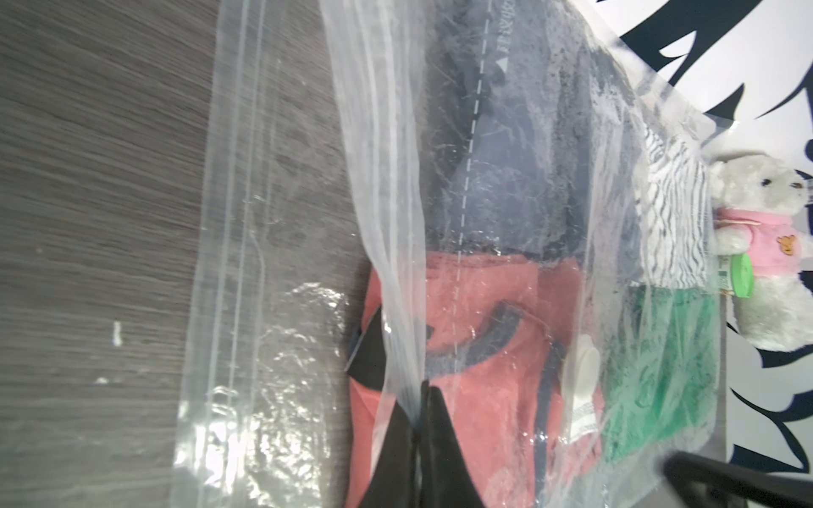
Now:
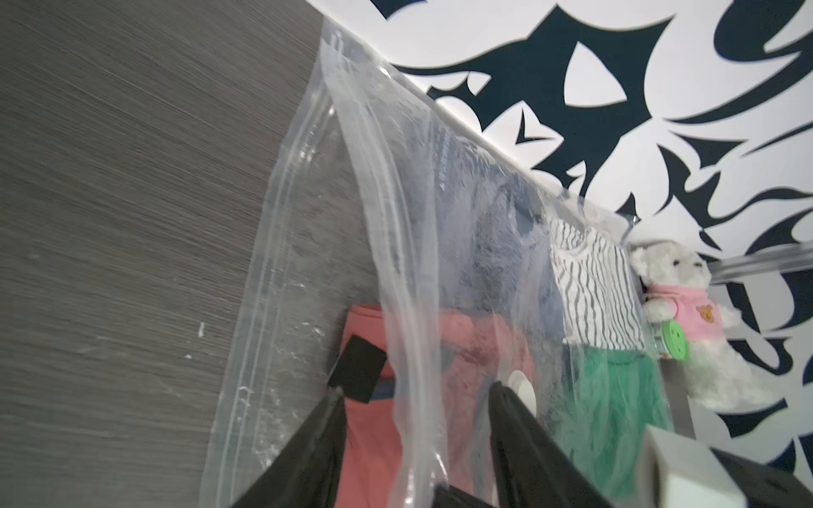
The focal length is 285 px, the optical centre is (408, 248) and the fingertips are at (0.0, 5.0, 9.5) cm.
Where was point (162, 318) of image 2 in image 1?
[31, 325]
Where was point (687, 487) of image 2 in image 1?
out of view
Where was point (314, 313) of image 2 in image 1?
[321, 265]
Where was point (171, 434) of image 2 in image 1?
[98, 500]
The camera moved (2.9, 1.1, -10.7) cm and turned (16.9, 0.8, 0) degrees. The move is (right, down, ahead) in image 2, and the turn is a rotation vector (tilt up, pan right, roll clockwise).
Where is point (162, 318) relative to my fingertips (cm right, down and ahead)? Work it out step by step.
Match in image 1: (31, 325)
Lens distortion: small
Corrected for the turn = (31, 325) rotated by (-16.9, -0.8, 0) degrees = (-35, 429)
Shift in x = -35 - 162 = -197 px
Pixels from centre = -35 - 408 = -443 px
Depth = (focal length * move right - pixels from centre * move ahead) / shift = (285 * 2.9 - (-443) * (-10.7)) / (-197) = (826.5 - 4740.1) / (-197) = -3913.6 / (-197) = 19.9 cm
Right of the camera: about -17.3 cm
Down from the camera: about 4.6 cm
Offset = (right, down, depth) - fingertips = (-17.3, 4.6, 19.9) - (0.0, 5.0, 9.5) = (-17.3, -0.4, 10.4) cm
If I closed now, would that point be between the fingertips? no
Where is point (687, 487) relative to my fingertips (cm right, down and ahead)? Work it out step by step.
Match in image 1: out of view, so can't triangulate
Estimated depth: about 8.8 cm
Right of the camera: about 8.7 cm
Down from the camera: about 7.0 cm
Offset = (right, down, depth) - fingertips = (8.7, 7.0, 8.8) - (0.0, 5.0, 9.5) = (8.7, 2.0, -0.7) cm
If I closed now, would that point be between the fingertips? no
